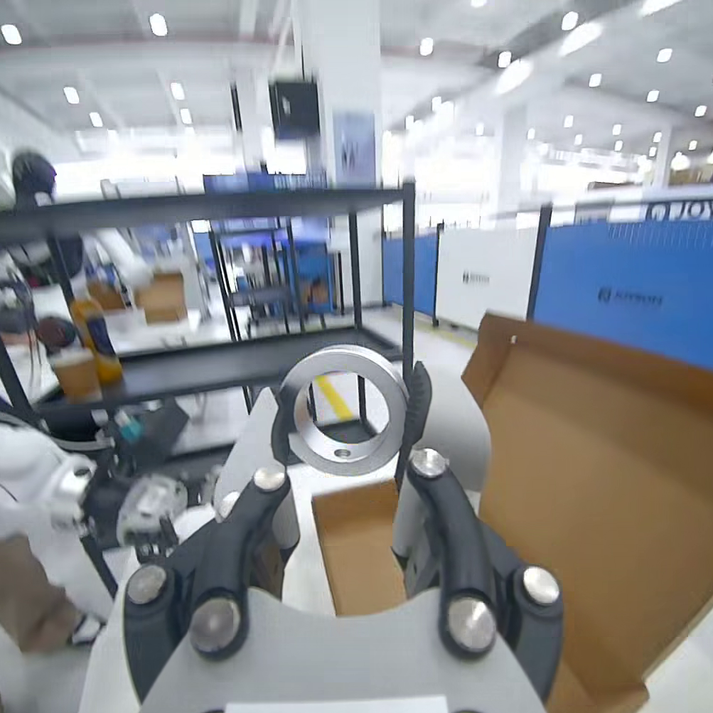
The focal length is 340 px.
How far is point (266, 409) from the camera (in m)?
0.11
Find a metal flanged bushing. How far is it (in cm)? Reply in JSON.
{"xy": [327, 454], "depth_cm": 13.0}
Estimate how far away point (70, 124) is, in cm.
419.9
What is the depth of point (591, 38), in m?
3.19
